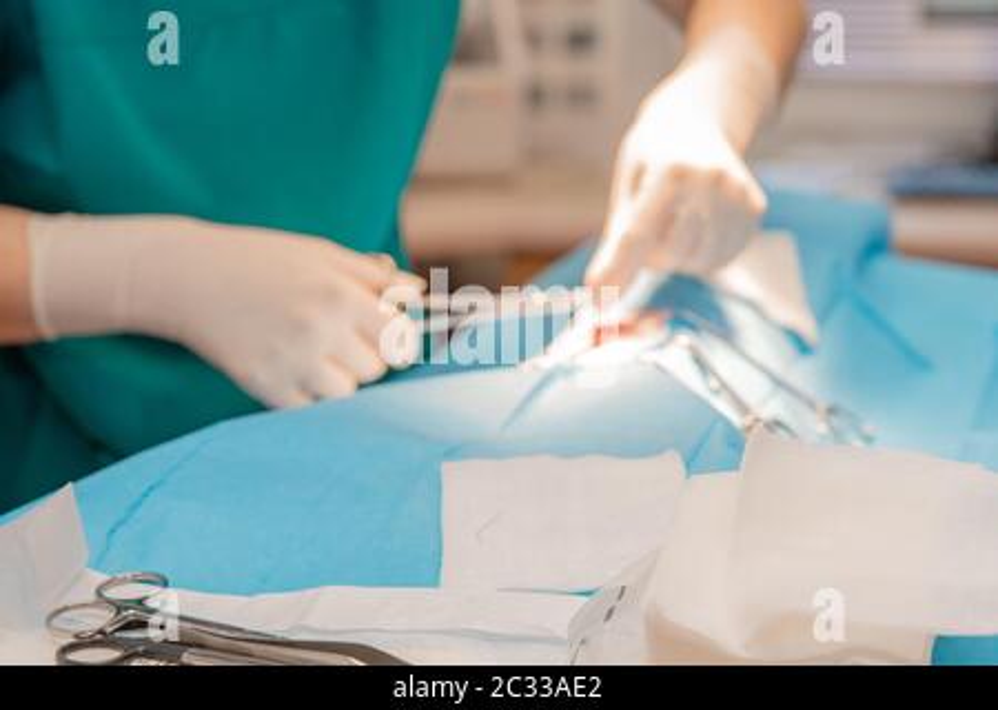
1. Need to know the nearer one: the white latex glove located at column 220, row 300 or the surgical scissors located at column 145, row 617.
surgical scissors
